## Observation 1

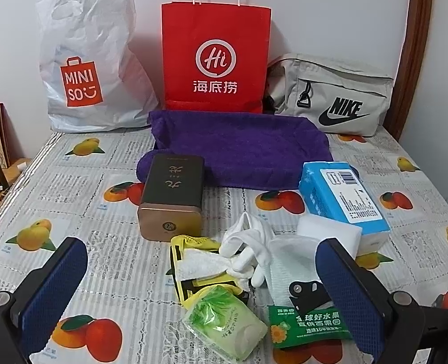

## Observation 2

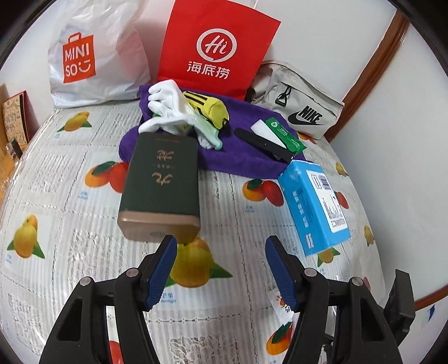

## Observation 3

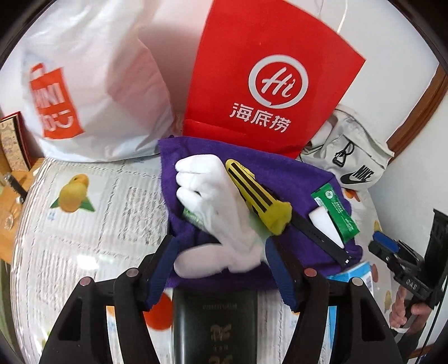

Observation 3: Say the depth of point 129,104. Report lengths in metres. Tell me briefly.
It's 0.147 m away.

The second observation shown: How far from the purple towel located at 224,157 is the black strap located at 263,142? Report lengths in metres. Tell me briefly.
Approximately 0.110 m.

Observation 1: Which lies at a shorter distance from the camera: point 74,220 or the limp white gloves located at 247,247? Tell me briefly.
That's the limp white gloves located at 247,247.

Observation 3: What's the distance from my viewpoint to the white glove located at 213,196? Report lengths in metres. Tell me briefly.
Looks like 0.165 m.

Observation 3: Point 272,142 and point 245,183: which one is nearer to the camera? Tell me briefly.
Point 245,183 is closer.

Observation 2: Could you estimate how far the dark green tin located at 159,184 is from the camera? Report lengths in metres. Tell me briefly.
0.159 m from the camera.

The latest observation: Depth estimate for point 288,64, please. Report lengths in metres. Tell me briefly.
0.158 m or so.

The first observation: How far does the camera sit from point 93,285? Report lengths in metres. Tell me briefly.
Point 93,285 sits about 0.288 m away.

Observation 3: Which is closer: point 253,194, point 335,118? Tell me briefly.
Point 253,194 sits closer.

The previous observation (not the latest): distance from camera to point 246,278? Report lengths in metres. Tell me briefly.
0.199 m, roughly.

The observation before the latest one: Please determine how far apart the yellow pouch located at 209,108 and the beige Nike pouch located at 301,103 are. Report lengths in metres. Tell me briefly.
Roughly 0.309 m.

